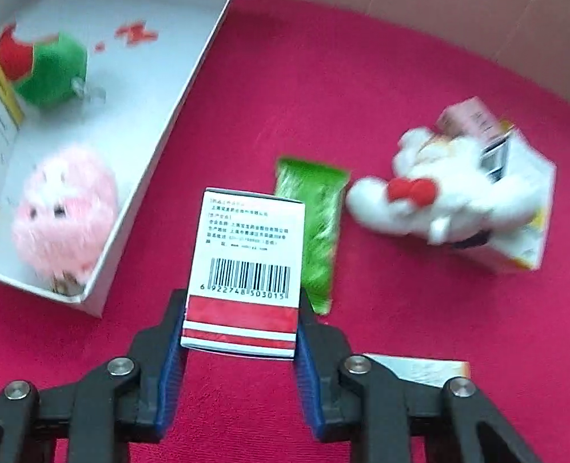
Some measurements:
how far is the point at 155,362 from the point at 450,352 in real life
around 205 millimeters
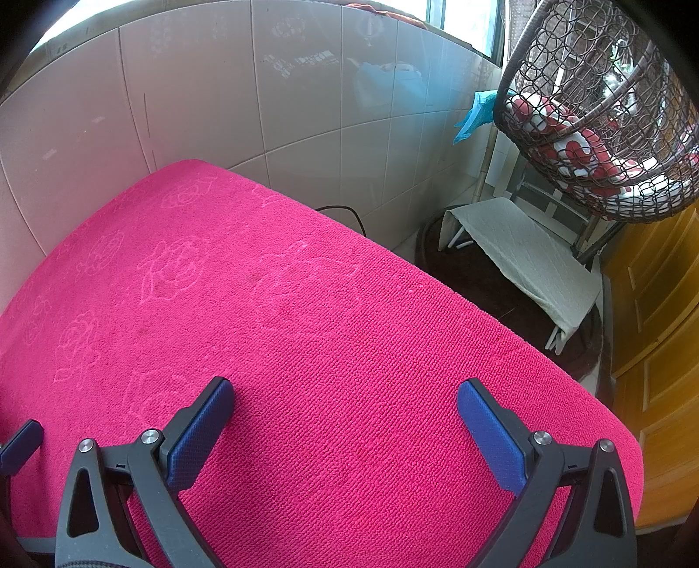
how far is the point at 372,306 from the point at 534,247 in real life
around 982 millimeters
